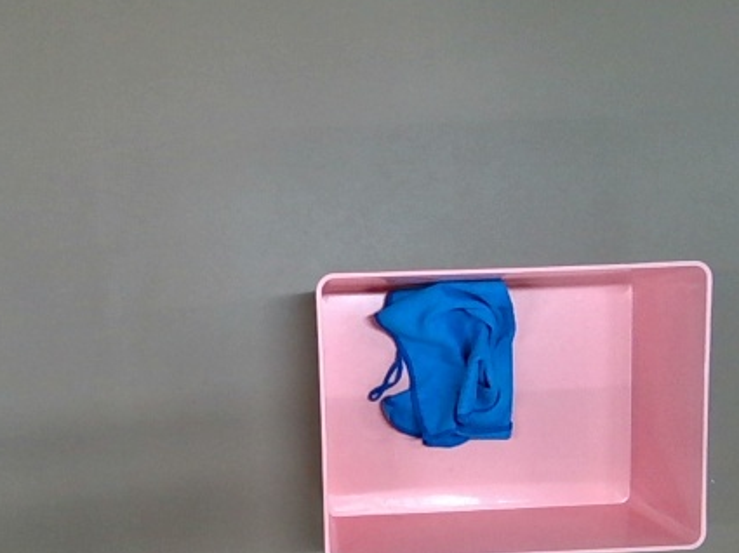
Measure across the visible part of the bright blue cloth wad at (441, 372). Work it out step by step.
Physical span ≈ 15.3 cm
Opposite edges: (439, 446), (445, 283)
Apparent span = √((445 − 439)² + (446 − 283)²) = 163 px
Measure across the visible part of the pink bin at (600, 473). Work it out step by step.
Physical span ≈ 33.3 cm
Opposite edges: (322, 420), (706, 407)
Apparent span = √((706 − 322)² + (420 − 407)²) = 384 px
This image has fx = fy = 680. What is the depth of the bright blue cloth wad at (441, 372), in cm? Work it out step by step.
Depth = focal length × physical span ÷ apparent span = 680 × 15.3 ÷ 163 = 63.8 cm
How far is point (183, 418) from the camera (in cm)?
65.4
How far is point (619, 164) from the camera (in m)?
0.633
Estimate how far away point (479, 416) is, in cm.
62.2
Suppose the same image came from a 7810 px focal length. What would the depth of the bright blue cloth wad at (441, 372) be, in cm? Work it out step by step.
Depth = focal length × physical span ÷ apparent span = 7810 × 15.3 ÷ 163 = 733.1 cm
